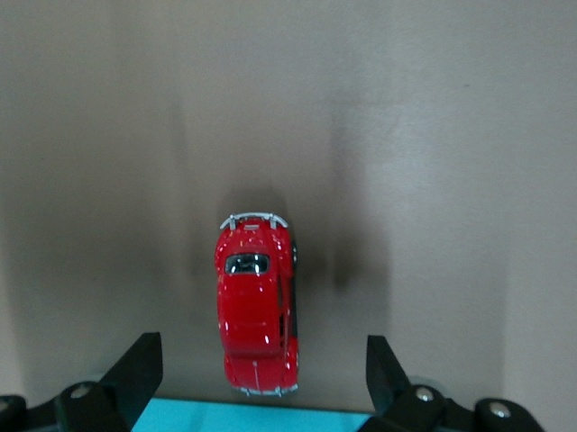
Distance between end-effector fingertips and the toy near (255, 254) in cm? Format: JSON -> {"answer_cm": 4.7}
